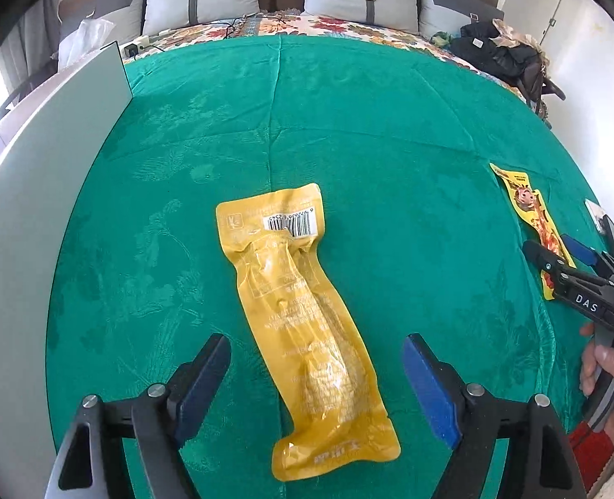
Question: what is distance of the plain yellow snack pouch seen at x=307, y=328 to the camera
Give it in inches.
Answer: 4.6 in.

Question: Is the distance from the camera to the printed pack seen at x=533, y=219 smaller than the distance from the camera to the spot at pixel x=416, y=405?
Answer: Nope.

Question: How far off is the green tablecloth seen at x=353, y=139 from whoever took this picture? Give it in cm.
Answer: 21.9 cm.

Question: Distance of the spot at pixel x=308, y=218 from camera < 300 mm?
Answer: Yep.

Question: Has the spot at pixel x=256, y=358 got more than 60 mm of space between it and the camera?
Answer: Yep.

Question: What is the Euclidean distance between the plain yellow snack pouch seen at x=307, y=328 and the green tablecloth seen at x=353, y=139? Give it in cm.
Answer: 17.7 cm.

